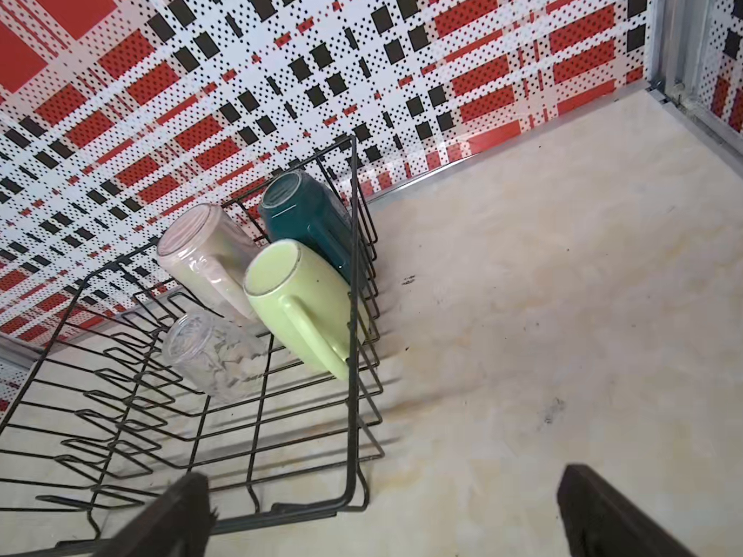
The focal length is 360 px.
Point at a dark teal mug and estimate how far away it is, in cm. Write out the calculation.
Location: (305, 214)
Edge pixels: (264, 193), (352, 241)
Span in pixels = √((352 - 264)² + (241 - 193)²) = 100 px
True span ≈ 9.3 cm
Depth = focal length × true span / span in pixels = 360 × 9.3 / 100 = 33.5 cm
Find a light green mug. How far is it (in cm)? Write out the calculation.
Location: (298, 291)
Edge pixels: (278, 340), (342, 277)
Span in pixels = √((342 - 278)² + (340 - 277)²) = 90 px
True span ≈ 7.4 cm
Depth = focal length × true span / span in pixels = 360 × 7.4 / 90 = 29.6 cm
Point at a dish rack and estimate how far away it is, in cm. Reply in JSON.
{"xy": [287, 442], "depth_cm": 34.9}
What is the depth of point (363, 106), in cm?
47.7
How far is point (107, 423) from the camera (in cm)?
50.8
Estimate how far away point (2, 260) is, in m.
0.608
